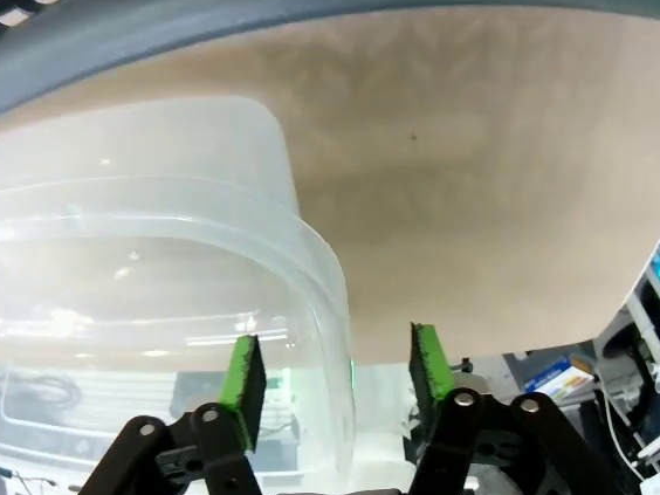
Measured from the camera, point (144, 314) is 24.1 centimeters away.
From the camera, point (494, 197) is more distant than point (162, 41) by 6.0 centimeters.
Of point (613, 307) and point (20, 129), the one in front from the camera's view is point (20, 129).
